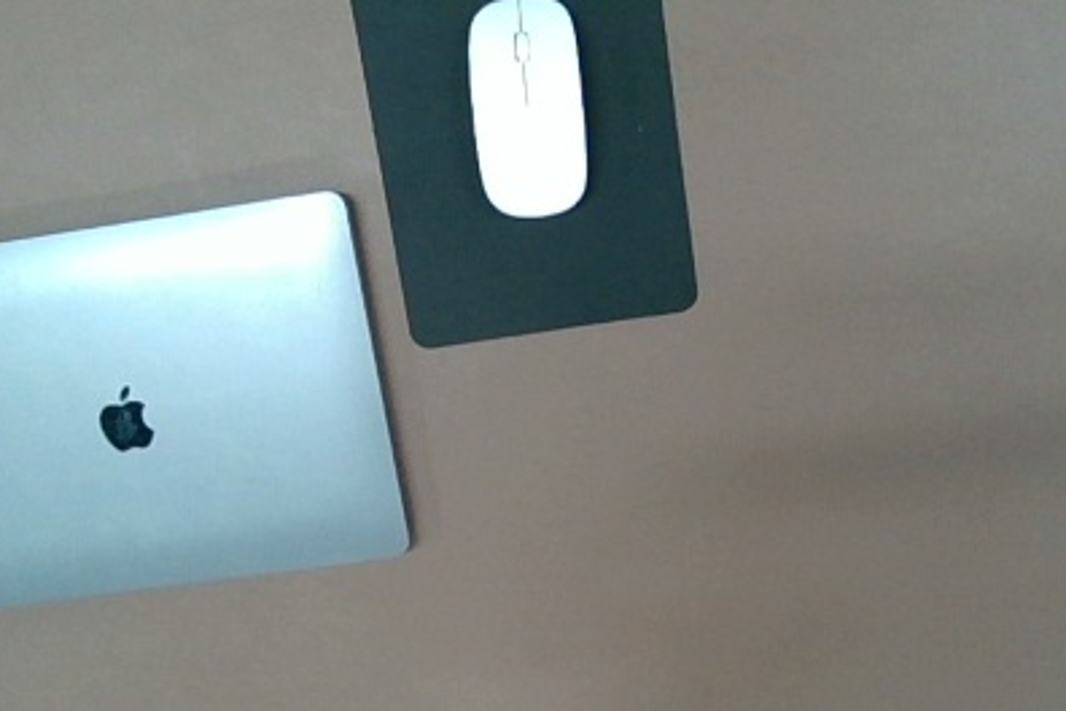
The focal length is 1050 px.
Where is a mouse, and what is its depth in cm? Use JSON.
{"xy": [526, 76], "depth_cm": 54.6}
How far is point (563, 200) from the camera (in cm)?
56.3
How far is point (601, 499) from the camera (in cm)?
61.6
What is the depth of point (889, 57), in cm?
55.7
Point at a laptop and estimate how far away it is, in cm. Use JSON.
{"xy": [130, 405], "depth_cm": 59.8}
